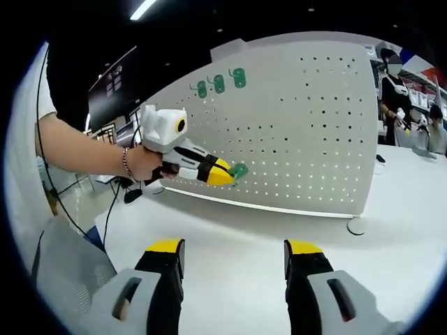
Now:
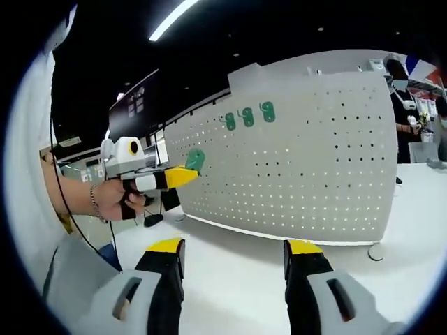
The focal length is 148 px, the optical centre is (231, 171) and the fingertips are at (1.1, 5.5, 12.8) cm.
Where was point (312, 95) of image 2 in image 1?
[289, 61]
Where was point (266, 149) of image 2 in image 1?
[243, 115]
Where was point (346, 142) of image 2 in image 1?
[324, 110]
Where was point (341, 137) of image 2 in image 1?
[318, 105]
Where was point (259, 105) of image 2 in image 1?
[229, 71]
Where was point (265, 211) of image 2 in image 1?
[246, 179]
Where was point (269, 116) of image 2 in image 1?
[240, 81]
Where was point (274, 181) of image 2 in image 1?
[253, 147]
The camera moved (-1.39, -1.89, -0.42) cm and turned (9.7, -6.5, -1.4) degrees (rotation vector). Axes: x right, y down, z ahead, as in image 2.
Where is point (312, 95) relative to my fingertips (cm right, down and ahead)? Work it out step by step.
Same point in image 1: (289, 61)
Lens distortion: too large to triangulate
Estimated depth ~ 22.4 cm
Right of the camera ~ 15.5 cm
Down from the camera ~ -14.6 cm
From the fingertips = (right, down, depth) - fingertips = (15.5, -14.6, 22.4) - (1.1, 5.5, 12.8) = (14.4, -20.1, 9.6) cm
If I closed now, would that point be between the fingertips? no
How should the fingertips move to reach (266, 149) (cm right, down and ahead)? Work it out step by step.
Same point in image 1: (243, 115)
Lens distortion: small
Corrected for the turn = (243, 115) rotated by (-9.7, 6.5, 1.4) degrees = (260, 142)
Shift in y = 142 - 149 = -7 px, too small to triangulate
Estimated depth ~ 31.7 cm
Right of the camera ~ 7.7 cm
Down from the camera ~ -4.8 cm
From the fingertips = (right, down, depth) - fingertips = (7.7, -4.8, 31.7) - (1.1, 5.5, 12.8) = (6.6, -10.3, 18.9) cm
If I closed now, would that point be between the fingertips? no
